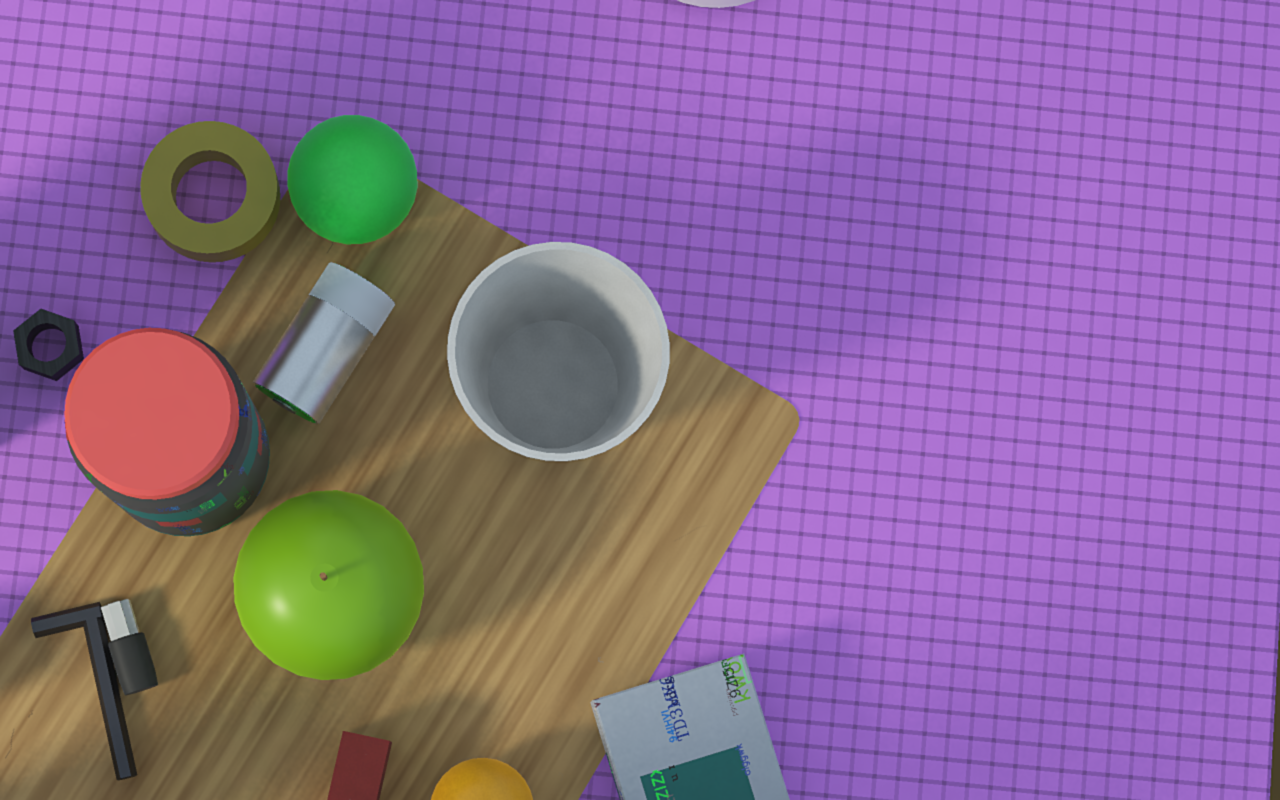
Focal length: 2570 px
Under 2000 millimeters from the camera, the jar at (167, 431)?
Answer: Yes
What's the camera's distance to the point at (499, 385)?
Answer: Somewhere near 1103 millimeters.
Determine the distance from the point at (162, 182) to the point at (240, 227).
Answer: Approximately 38 millimeters.
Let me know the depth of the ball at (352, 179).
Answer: 1061 millimeters, roughly.
